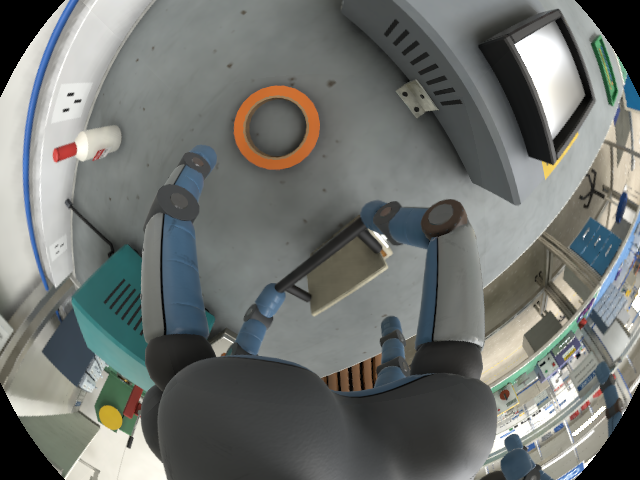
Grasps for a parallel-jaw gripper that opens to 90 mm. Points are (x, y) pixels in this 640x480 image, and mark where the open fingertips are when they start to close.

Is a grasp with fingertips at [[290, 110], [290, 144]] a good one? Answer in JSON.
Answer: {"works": false, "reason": "too_narrow"}

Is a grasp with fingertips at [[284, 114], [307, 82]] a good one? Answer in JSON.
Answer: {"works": true}

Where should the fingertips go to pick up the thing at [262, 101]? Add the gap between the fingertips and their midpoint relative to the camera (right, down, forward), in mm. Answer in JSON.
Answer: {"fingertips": [[278, 112], [283, 77]], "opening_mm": 37, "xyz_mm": [-37, -139, 167]}

